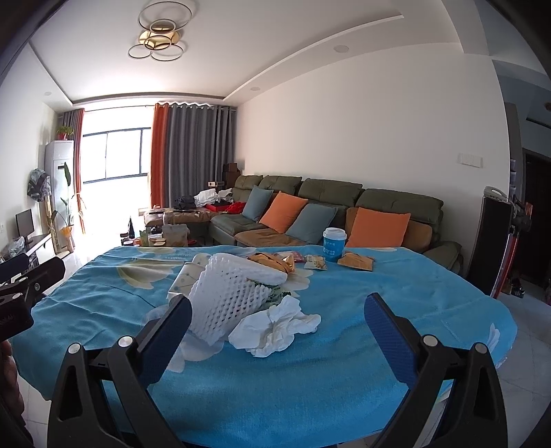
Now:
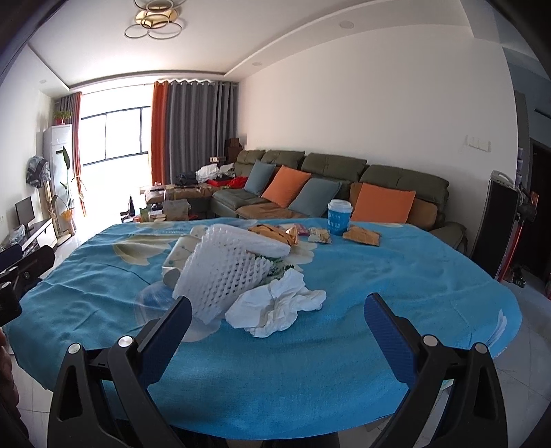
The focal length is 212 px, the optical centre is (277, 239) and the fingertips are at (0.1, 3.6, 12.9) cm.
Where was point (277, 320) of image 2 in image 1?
[275, 342]
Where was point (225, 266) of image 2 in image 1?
[227, 293]
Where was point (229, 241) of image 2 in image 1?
[230, 269]
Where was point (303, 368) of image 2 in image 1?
[300, 385]
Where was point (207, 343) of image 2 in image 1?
[211, 362]
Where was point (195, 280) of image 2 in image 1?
[200, 305]
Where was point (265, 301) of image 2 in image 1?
[265, 325]
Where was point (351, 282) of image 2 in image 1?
[345, 307]
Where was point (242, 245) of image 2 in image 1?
[243, 273]
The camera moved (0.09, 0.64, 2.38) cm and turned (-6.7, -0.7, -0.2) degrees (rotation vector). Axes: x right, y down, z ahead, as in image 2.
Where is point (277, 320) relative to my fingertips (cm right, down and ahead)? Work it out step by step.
Match in image 1: (275, 342)
Lens distortion: small
With the camera's turn undone = (275, 342) rotated by (6.7, 0.7, 0.2) degrees = (277, 313)
Disparity in y = 313 - 320 = -7 px, too small to triangulate
Depth by eye: about 22.0 cm
Right of the camera: about 0.0 cm
Down from the camera: about 9.0 cm
Offset = (right, down, depth) - fingertips = (0.0, 9.0, 22.0) - (0.1, 3.6, 12.9) = (-0.1, 5.4, 9.1) cm
Would the fingertips close on that exact spot? no
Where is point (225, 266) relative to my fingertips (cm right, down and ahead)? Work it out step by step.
Match in image 1: (227, 293)
Lens distortion: small
With the camera's turn undone = (227, 293) rotated by (6.7, 0.7, 0.2) degrees = (231, 267)
Disparity in x = 231 - 225 = 6 px, too small to triangulate
Depth by eye: about 25.2 cm
Right of the camera: about -6.3 cm
Down from the camera: about 3.4 cm
Offset = (right, down, depth) - fingertips = (-6.3, 3.4, 25.2) - (0.1, 3.6, 12.9) = (-6.4, -0.2, 12.3) cm
Would the fingertips close on that exact spot? no
